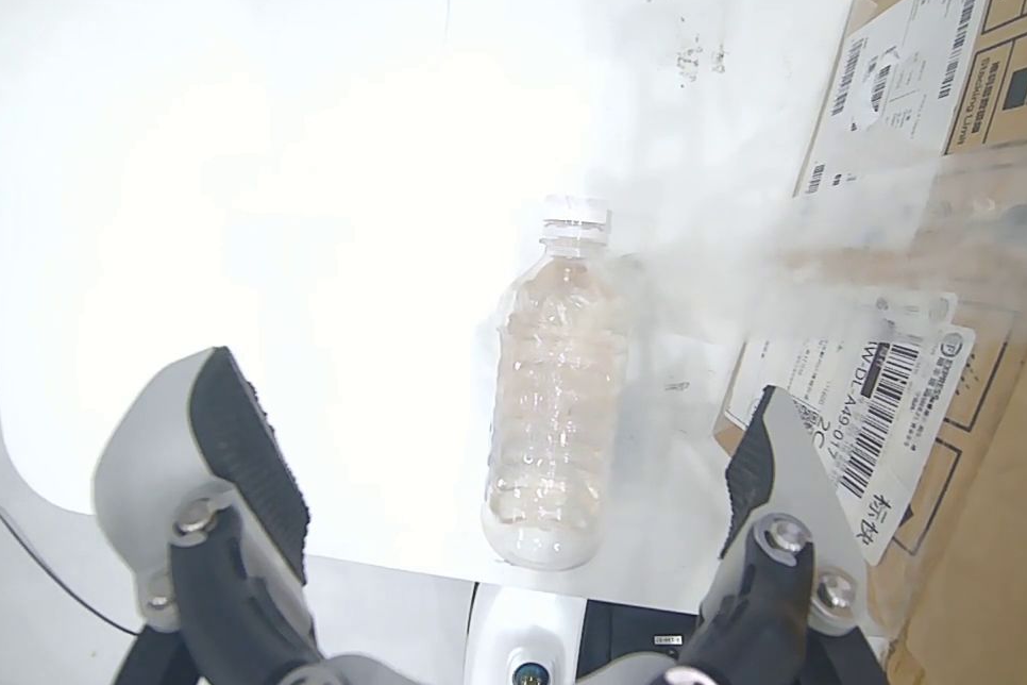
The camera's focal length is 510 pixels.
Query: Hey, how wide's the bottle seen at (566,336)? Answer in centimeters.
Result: Approximately 5.9 centimeters.
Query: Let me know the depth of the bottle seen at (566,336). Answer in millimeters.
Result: Approximately 223 millimeters.
